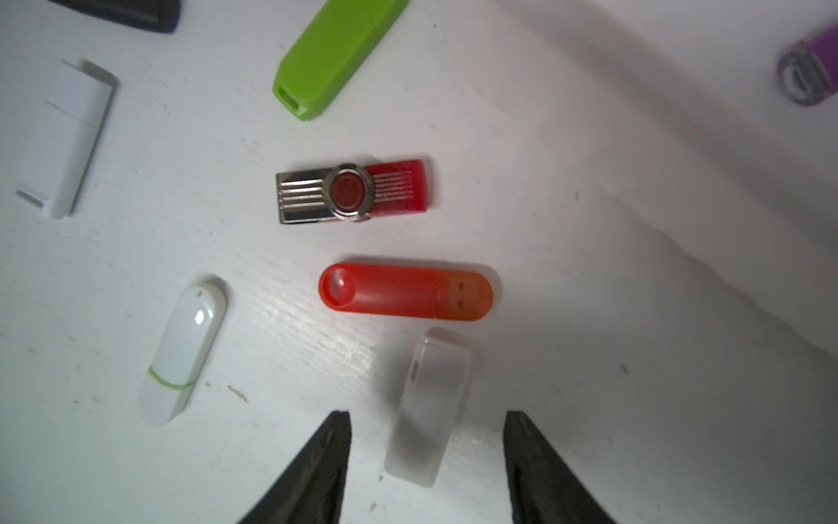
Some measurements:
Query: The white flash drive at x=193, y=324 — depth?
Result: It's 112 millimetres away.
